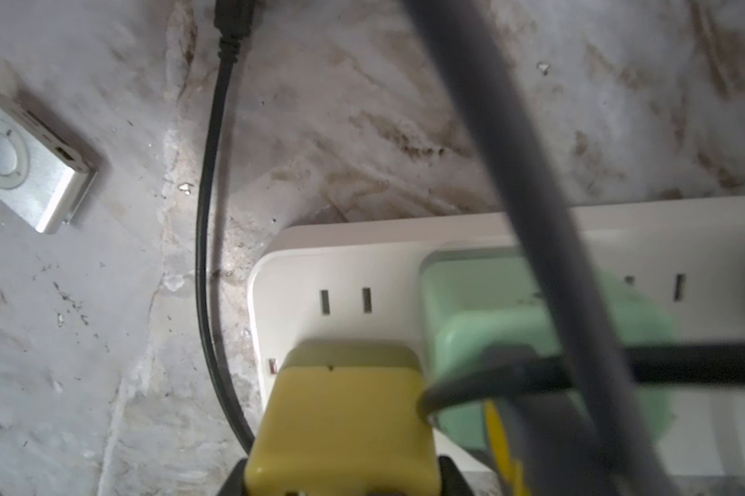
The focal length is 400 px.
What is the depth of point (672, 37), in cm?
10.5
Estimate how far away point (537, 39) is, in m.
0.109
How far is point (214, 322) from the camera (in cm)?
14.9
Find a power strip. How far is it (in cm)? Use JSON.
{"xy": [335, 277], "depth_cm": 11.3}
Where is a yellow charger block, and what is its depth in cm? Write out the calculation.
Position in the image: (343, 441)
Endpoints: (252, 451), (435, 456)
Size in the image = sqrt((435 - 252)^2 + (456 - 451)^2) = 183 px
Actual size ≈ 3.7 cm
Depth = focal length * actual size / size in the image = 400 * 3.7 / 183 = 8.1 cm
